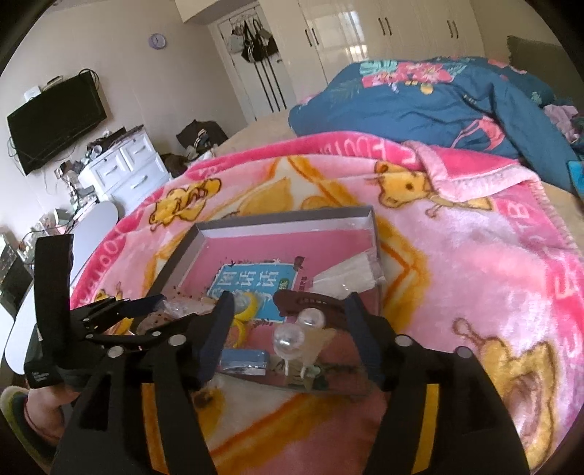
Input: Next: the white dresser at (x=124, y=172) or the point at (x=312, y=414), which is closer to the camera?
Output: The point at (x=312, y=414)
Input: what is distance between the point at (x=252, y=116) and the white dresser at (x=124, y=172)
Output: 247.7 cm
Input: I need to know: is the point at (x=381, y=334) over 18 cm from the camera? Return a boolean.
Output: False
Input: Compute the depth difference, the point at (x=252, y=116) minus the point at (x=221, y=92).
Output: 54.5 cm
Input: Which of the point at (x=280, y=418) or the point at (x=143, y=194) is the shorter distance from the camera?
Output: The point at (x=280, y=418)
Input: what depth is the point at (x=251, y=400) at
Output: 17.5 cm
